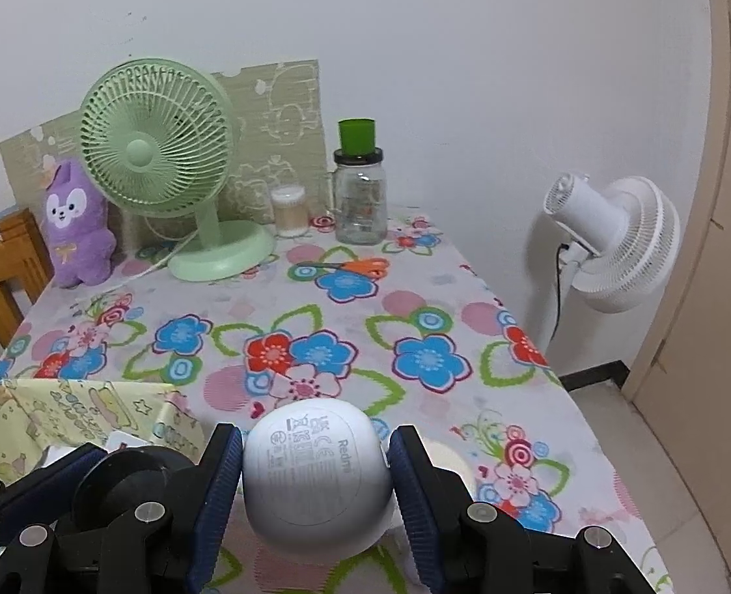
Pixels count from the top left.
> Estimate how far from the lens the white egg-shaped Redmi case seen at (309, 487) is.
0.102 m
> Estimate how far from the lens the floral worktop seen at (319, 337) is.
0.435 m
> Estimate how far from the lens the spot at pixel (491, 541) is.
0.066 m
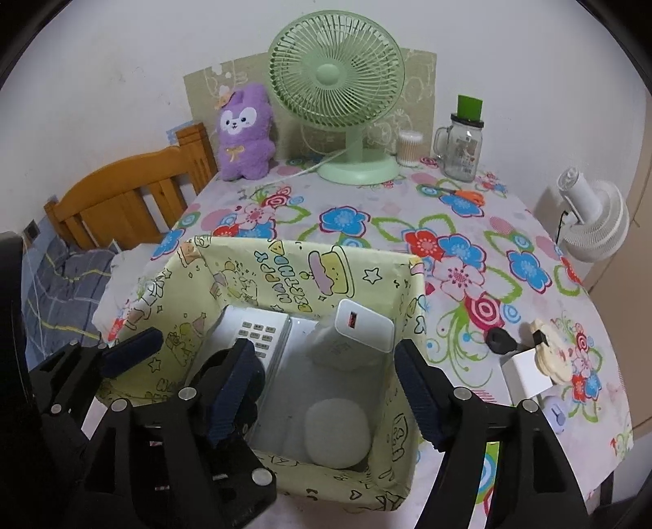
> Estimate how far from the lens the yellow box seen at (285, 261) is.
0.190 m
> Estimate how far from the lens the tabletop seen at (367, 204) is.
0.394 m
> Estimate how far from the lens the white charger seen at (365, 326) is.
0.164 m
